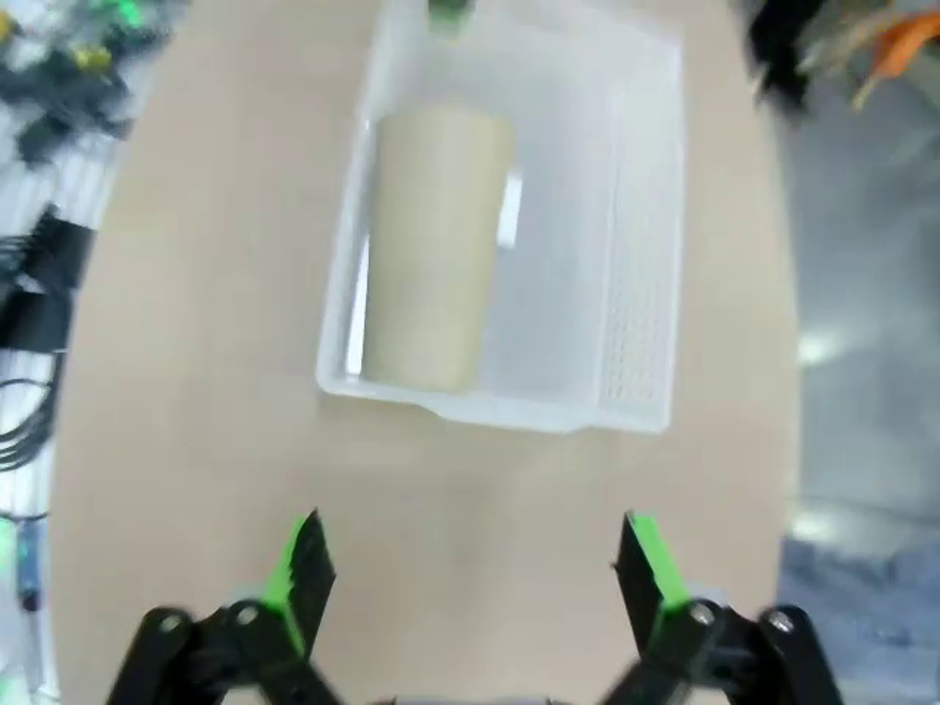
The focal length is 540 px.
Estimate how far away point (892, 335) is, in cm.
175.1
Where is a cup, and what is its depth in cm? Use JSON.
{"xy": [435, 250], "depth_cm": 27.6}
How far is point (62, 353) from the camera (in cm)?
39.9
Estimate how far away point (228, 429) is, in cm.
31.7
